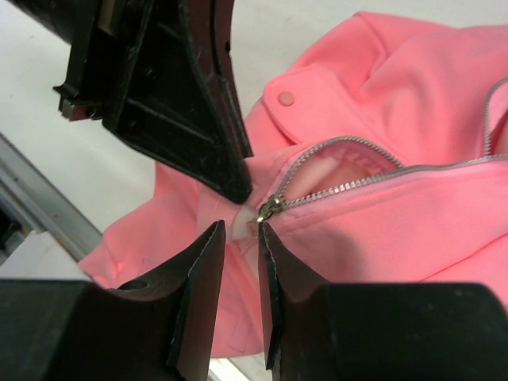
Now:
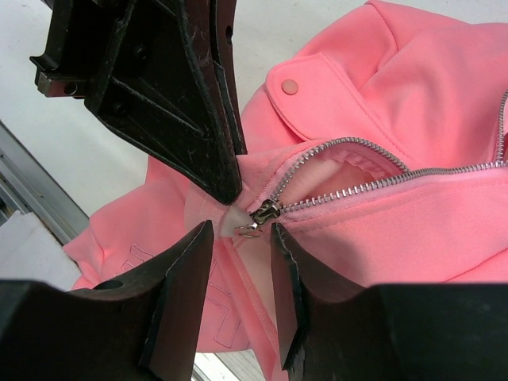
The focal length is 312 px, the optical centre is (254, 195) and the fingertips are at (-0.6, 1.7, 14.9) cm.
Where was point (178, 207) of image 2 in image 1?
[186, 218]
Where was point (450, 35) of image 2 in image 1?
[436, 40]
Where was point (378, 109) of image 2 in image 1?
[371, 114]
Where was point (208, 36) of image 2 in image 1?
[211, 54]
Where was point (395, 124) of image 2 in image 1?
[388, 127]
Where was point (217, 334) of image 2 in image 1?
[230, 339]
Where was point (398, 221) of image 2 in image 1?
[393, 213]
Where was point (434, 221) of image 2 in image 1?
[428, 213]
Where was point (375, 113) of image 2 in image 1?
[368, 118]
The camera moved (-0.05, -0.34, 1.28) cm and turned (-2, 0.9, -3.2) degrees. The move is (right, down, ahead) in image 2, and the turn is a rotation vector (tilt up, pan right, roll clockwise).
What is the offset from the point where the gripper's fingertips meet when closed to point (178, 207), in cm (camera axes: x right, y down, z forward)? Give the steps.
In image 1: (186, 218)
Lens distortion: small
Corrected for the turn = (186, 218) rotated by (2, -0.9, 3.2) degrees = (180, 203)
Shift in y = 203 - 207 = -4 px, too small to triangulate
Estimated depth ≈ 29.4 cm
Right of the camera = (x - centre x) · depth / focal length = (178 - 254) · 29.4 / 312 = -7.2 cm
Down from the camera = (y - centre y) · depth / focal length = (207 - 195) · 29.4 / 312 = 1.1 cm
From the fingertips = (right, down, depth) - fingertips = (-7.2, 1.1, 29.4) - (-0.6, 1.7, 14.9) = (-6.6, -0.6, 14.5) cm
Between the fingers? no
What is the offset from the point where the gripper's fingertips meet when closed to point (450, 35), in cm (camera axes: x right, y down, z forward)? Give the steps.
In image 1: (436, 40)
Lens distortion: small
Corrected for the turn = (436, 40) rotated by (2, -0.9, 3.2) degrees = (441, 38)
Shift in x = 441 - 450 = -9 px, too small to triangulate
Estimated depth ≈ 26.3 cm
Right of the camera ≈ 16.8 cm
Down from the camera ≈ -13.7 cm
From the fingertips = (right, down, depth) - fingertips = (16.8, -13.7, 26.3) - (-0.6, 1.7, 14.9) = (17.4, -15.4, 11.4) cm
Between the fingers? no
